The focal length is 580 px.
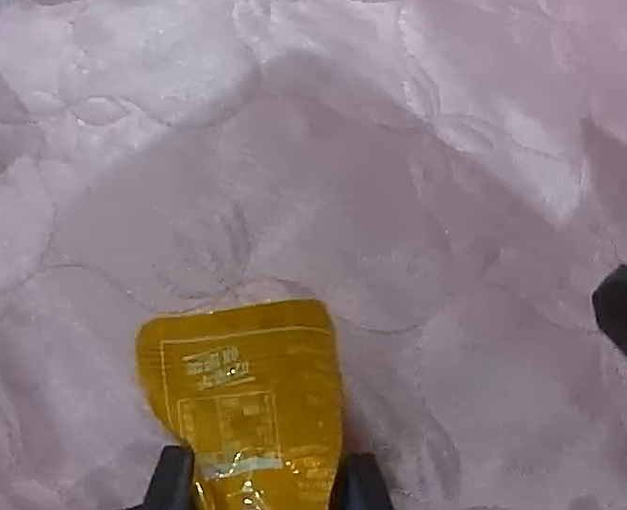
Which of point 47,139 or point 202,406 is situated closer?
point 202,406

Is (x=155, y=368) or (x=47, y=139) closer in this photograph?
(x=155, y=368)

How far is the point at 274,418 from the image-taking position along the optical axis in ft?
0.346

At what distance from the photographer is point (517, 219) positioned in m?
0.131

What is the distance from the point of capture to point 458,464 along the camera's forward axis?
0.360 feet

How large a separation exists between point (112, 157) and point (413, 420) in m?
0.090

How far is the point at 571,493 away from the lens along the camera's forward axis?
0.109 metres

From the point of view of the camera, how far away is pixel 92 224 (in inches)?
4.84

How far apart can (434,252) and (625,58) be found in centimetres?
9.9

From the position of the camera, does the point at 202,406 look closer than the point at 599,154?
Yes

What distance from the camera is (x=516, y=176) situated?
13.5cm

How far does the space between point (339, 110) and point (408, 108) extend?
17 millimetres

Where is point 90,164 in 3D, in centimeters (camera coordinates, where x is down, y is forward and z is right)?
(-2.2, 12.9, -5.2)

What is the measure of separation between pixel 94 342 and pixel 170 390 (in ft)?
0.069

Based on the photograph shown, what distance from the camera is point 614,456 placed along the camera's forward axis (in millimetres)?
112

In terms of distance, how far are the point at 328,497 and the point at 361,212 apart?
61 millimetres

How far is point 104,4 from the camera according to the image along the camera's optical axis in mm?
149

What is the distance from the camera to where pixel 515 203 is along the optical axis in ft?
0.434

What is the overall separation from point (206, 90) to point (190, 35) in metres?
0.020

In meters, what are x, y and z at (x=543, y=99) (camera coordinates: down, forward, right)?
(-0.043, 0.145, 0.063)

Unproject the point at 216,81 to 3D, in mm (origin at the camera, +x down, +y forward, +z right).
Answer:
(-44, 139, -24)
